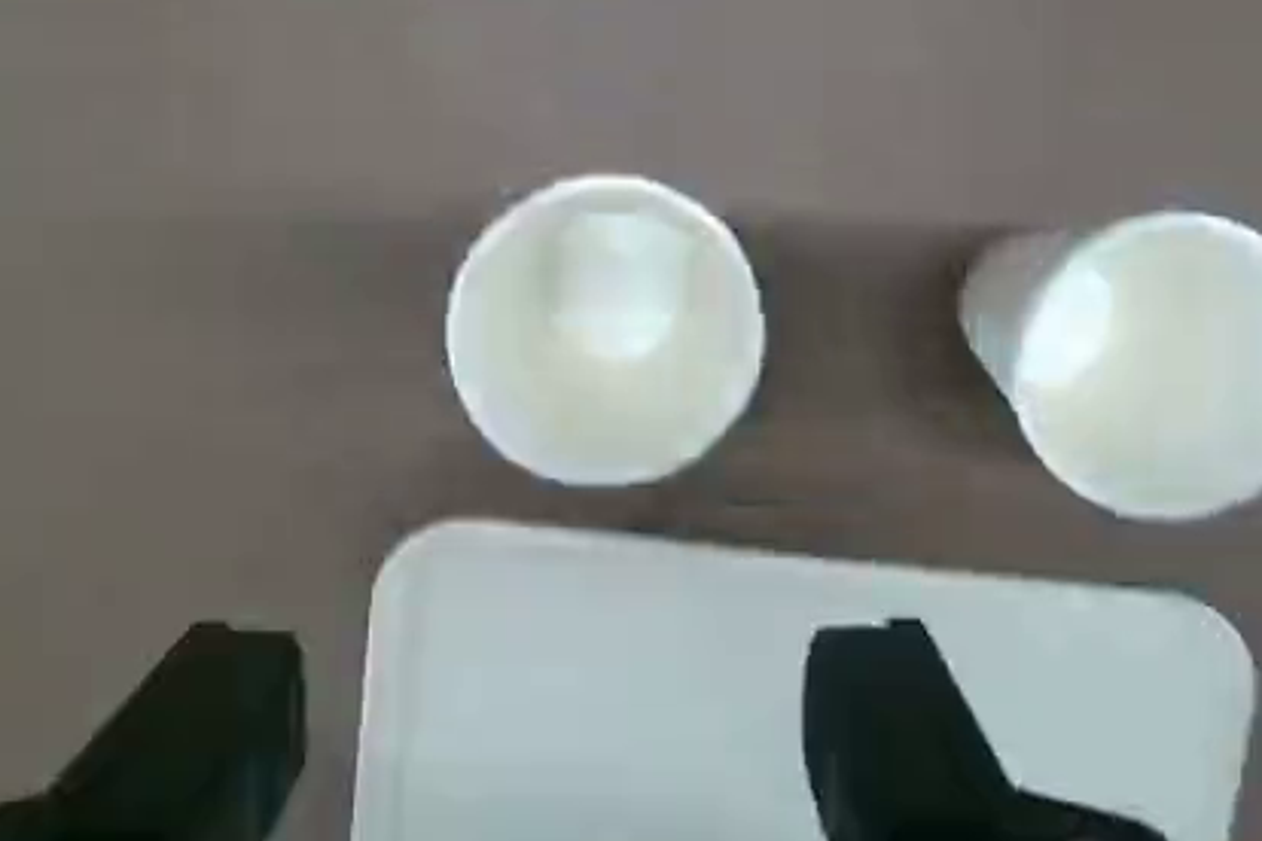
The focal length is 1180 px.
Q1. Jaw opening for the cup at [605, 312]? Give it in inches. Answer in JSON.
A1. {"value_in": 3.1}

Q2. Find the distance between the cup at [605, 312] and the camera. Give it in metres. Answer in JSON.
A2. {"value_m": 0.399}

